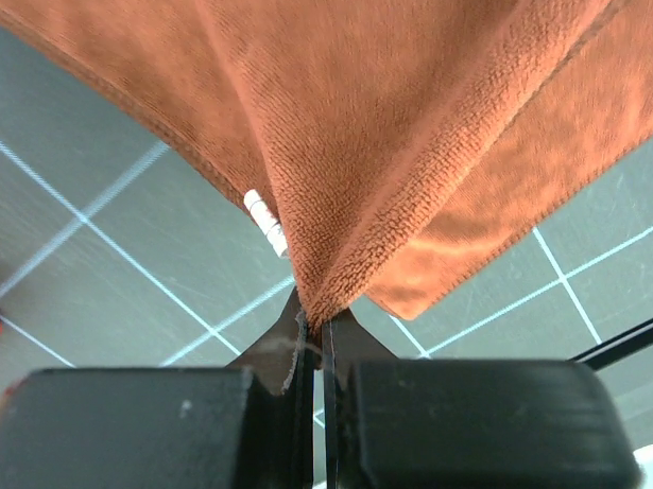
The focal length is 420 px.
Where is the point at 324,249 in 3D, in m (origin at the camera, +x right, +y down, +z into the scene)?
(-0.001, 0.002, 0.127)

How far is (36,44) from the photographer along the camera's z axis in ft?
0.588

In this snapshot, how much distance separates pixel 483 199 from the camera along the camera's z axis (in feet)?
0.780

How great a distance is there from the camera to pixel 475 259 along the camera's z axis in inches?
10.09

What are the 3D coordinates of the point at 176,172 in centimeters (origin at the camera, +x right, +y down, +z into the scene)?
(-8.3, -4.0, 23.1)

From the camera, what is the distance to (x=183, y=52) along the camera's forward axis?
187 mm

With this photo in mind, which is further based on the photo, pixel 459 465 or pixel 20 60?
pixel 20 60

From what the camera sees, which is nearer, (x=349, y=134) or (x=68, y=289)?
(x=349, y=134)

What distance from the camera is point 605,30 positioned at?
198mm

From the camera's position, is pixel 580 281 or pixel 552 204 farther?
pixel 580 281

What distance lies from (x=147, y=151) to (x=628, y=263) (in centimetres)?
30.0

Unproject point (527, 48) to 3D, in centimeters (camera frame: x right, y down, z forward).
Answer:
(5.1, -5.0, 10.5)

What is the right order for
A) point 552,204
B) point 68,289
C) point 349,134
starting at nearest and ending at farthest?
point 349,134, point 552,204, point 68,289

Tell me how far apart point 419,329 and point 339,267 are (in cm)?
19.3

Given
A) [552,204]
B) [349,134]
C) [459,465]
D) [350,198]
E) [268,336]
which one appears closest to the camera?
[459,465]

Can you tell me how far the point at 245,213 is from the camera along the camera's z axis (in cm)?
23.2

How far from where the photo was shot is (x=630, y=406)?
0.325 m

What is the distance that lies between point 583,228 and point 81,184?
29.6 cm

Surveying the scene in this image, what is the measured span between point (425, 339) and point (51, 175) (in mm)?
254

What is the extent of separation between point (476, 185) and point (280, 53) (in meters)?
0.127

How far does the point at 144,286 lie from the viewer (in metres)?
0.267

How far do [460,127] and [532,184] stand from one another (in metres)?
0.154

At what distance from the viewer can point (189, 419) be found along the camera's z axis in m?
0.031
